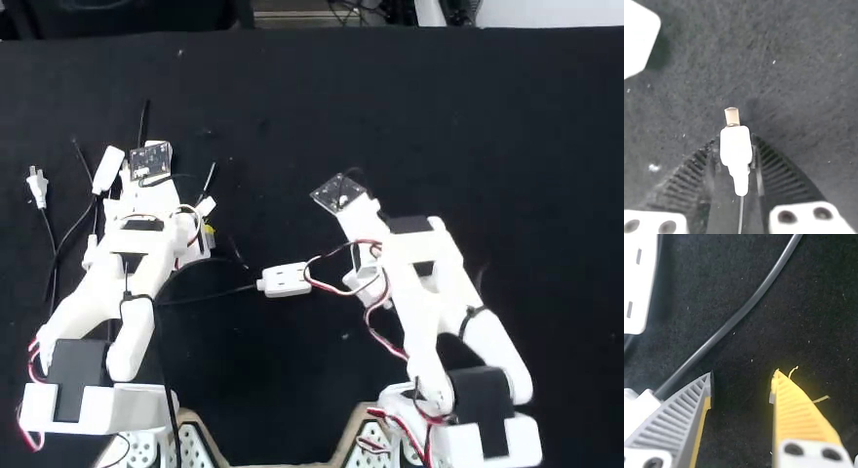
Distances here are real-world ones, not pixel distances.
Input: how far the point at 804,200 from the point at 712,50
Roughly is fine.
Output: Approximately 3 inches.
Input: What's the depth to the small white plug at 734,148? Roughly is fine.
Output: Approximately 4 inches.
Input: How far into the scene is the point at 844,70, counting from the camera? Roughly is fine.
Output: Approximately 4 inches.
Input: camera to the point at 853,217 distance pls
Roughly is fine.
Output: Approximately 6 inches.
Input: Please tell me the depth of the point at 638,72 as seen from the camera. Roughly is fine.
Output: Approximately 4 inches.
